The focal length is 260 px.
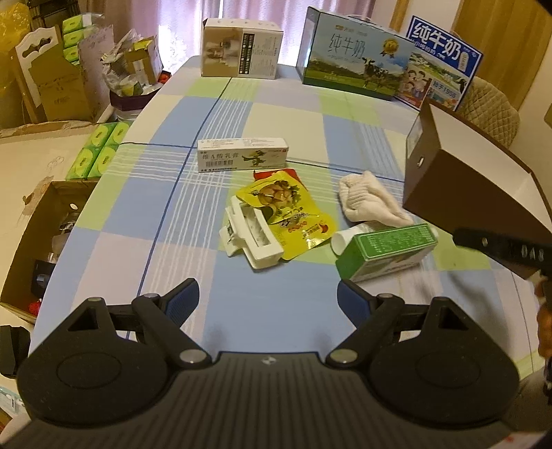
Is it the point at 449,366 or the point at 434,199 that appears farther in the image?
the point at 434,199

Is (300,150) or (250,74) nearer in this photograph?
(300,150)

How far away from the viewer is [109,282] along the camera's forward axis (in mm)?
229

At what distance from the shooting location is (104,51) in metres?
0.801

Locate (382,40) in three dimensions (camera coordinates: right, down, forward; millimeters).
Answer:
(281, -448, 481)

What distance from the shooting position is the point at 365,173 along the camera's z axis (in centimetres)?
31.0

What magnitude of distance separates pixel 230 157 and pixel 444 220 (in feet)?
1.119

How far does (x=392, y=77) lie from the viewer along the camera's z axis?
56.9 cm

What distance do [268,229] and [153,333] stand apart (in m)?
0.205

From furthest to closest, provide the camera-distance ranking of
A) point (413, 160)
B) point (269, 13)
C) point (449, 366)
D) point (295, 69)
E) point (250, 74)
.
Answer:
point (269, 13), point (295, 69), point (250, 74), point (413, 160), point (449, 366)

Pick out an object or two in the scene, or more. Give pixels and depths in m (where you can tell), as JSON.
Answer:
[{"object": "crumpled white cloth", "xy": [368, 200], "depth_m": 0.297}, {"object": "white plastic clip", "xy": [252, 235], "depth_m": 0.265}, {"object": "yellow snack pouch", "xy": [286, 207], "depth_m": 0.296}, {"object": "beige carton", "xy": [242, 52], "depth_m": 0.505}, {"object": "padded chair", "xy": [489, 107]}, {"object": "long white ointment carton", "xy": [243, 154], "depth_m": 0.344}]

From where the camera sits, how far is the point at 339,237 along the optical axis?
0.283 m

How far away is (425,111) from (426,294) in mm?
345

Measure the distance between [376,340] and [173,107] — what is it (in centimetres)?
50.7

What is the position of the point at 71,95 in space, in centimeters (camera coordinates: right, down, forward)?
(-82.7, -52.2, 74.4)

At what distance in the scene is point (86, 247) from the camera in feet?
0.809

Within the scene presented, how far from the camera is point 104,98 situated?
36.70 inches

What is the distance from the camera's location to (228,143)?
33.8cm
